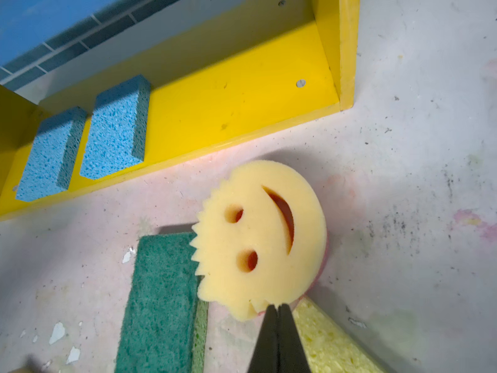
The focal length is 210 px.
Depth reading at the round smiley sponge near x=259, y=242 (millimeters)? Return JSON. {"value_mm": 147}
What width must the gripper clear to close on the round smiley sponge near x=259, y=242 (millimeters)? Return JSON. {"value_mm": 98}
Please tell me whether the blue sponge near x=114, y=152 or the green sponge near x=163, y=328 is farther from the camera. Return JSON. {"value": "blue sponge"}
